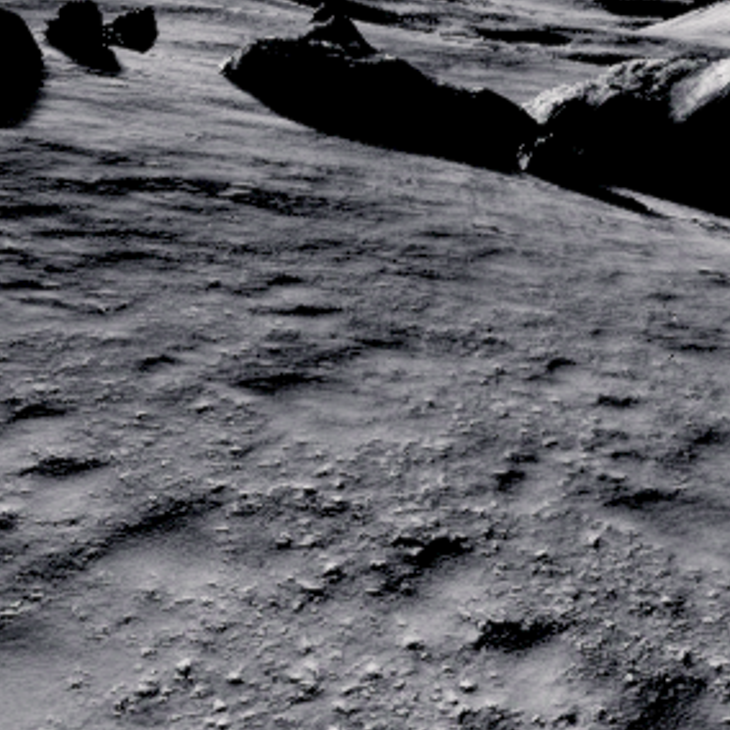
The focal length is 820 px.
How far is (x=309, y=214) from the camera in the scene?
1461 cm

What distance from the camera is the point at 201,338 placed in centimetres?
1017

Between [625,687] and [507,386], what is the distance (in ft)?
14.2

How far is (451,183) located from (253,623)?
43.0 ft

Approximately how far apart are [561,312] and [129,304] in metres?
5.87

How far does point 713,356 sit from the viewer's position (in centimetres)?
1106

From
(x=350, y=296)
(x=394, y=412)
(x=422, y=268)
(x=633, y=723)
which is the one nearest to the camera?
(x=633, y=723)

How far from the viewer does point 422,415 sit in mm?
9005

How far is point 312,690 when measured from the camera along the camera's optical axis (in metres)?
5.83

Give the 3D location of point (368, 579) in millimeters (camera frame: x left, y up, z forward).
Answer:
(-88, -1645, 6766)

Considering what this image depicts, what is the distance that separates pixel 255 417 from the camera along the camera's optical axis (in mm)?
8731

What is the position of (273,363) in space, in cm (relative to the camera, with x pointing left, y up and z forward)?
(97, 6, 977)

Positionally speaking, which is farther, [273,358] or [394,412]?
[273,358]

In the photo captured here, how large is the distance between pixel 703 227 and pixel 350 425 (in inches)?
530

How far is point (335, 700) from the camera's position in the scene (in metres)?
5.76

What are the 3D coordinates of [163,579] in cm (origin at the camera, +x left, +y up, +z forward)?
(142, -154, 668)

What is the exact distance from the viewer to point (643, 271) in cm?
1406

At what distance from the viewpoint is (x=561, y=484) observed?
8.04 meters

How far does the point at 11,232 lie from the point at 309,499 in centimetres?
727

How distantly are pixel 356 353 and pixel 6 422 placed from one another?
3685 mm

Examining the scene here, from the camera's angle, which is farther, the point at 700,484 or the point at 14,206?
the point at 14,206

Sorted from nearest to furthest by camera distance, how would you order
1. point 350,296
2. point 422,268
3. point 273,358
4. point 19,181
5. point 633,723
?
point 633,723, point 273,358, point 350,296, point 422,268, point 19,181

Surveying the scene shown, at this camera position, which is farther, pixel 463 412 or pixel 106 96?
pixel 106 96
